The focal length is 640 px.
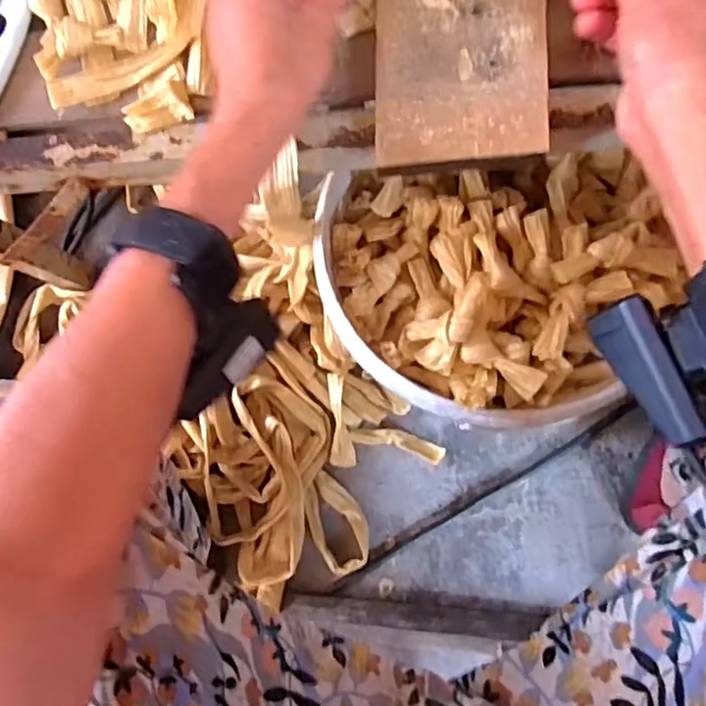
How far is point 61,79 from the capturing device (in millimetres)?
342

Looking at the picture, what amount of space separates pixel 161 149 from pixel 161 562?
0.223 m

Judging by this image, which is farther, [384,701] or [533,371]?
[533,371]

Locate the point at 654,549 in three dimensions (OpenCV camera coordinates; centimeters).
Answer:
(14.3, 9.4, 33.2)

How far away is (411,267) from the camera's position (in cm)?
47.4

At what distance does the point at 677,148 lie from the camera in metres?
0.276

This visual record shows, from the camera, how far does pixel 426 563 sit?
67.7cm

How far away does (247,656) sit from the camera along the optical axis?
0.321 meters

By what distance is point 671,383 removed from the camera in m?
0.296

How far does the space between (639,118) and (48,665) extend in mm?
314

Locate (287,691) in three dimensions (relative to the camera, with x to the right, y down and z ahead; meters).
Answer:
(-0.036, 0.174, 0.335)

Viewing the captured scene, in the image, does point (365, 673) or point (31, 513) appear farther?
point (365, 673)

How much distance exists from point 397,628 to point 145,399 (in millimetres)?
471

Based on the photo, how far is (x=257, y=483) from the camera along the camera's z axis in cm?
67.0

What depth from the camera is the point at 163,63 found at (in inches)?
13.79

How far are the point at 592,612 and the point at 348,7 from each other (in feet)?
1.148

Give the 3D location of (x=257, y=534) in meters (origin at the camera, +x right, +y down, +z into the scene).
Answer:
(-0.104, 0.188, 0.666)

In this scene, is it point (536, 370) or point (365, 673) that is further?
point (536, 370)

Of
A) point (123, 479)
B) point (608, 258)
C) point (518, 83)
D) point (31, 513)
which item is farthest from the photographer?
point (608, 258)

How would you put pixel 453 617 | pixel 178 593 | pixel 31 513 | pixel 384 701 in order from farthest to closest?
pixel 453 617 → pixel 384 701 → pixel 178 593 → pixel 31 513

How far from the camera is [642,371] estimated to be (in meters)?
0.302

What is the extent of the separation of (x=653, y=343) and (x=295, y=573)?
1.514 feet

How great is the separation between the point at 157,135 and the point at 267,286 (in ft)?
0.959
